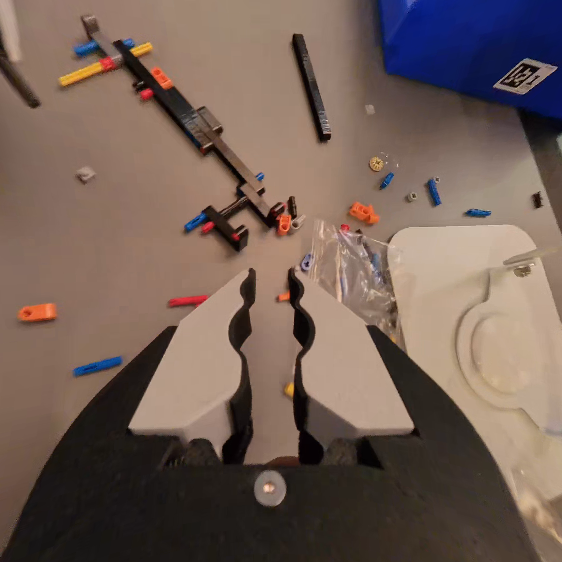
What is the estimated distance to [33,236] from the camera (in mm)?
165

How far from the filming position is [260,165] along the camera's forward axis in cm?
22.2

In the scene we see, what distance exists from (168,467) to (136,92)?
249 mm

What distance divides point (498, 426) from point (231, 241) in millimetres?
249

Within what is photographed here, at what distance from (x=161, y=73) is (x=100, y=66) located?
0.040 metres

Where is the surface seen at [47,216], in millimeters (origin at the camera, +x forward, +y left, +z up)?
(170, 146, 39)

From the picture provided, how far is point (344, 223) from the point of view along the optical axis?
22.9 centimetres

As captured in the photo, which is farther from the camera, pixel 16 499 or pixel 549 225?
pixel 549 225

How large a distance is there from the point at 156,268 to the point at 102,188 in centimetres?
6.5

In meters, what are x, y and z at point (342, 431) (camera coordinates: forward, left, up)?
(0.064, -0.015, -0.036)

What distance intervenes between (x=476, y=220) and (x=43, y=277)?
0.348 meters

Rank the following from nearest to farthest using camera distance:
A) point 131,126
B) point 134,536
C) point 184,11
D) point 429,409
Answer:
point 134,536 → point 429,409 → point 131,126 → point 184,11

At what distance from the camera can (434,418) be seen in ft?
0.212

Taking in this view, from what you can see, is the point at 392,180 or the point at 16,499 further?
the point at 392,180

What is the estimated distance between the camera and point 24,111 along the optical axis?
18.3cm

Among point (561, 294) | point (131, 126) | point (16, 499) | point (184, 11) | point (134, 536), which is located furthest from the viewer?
point (561, 294)

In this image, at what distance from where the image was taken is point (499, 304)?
9.45 inches

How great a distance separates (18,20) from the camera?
19.7 centimetres

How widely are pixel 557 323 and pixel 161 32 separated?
0.421 m

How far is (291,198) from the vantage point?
21.6 cm

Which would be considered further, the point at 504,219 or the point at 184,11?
the point at 504,219

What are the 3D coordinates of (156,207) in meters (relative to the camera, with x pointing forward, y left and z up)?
(0.191, 0.086, 0.050)

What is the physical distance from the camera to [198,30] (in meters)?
0.238
